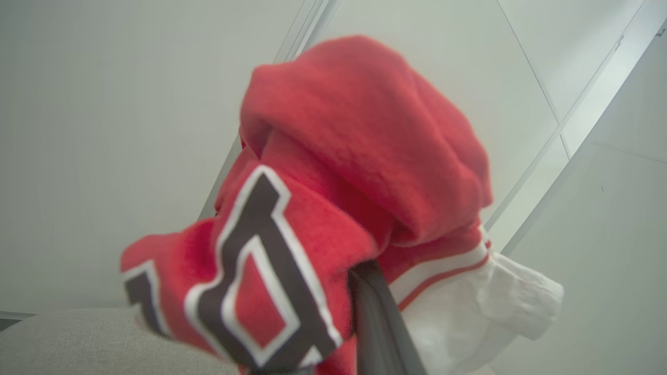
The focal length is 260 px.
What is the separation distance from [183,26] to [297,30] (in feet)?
0.657

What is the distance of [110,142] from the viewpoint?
0.448 m

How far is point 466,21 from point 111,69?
73.0 cm

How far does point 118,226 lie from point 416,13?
2.505 ft

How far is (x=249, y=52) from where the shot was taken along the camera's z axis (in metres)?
0.475

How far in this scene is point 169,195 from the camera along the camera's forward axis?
539 millimetres

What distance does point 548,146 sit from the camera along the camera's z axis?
95.6 centimetres

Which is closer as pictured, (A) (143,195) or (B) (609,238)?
(A) (143,195)

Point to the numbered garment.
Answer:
(365,130)

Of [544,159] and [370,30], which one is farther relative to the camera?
[544,159]

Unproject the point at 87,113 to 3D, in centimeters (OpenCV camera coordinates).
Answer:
(-40.5, -12.3, 41.3)

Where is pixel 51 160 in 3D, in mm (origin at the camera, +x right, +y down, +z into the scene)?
(-478, -47, 420)

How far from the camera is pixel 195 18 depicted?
0.415 metres

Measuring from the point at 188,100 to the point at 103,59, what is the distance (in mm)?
131

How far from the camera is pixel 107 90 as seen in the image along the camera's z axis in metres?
0.410

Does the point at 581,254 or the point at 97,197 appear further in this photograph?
the point at 581,254

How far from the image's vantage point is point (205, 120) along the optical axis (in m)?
0.499

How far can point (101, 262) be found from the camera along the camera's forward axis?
54.2 cm
